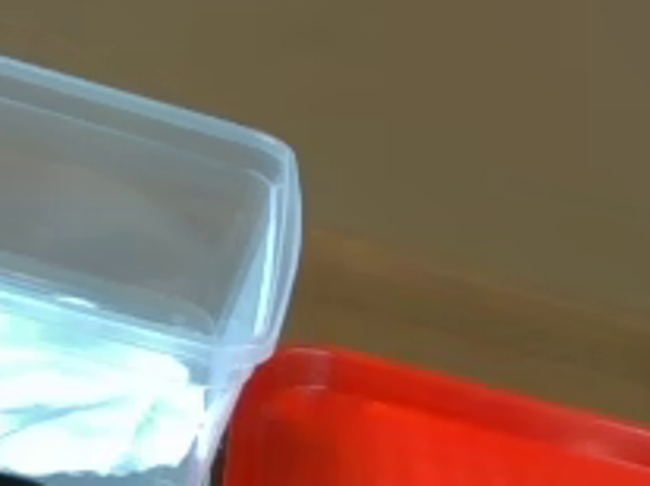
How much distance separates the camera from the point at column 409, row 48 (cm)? roughly 59.2cm
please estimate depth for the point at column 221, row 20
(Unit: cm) roughly 58.0cm
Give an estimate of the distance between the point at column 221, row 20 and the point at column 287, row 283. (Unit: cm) roughly 29.6cm
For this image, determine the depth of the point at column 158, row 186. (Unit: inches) roughly 17.4in
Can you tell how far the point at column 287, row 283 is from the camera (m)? roughly 0.321m
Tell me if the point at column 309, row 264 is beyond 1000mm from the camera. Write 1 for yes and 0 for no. 0
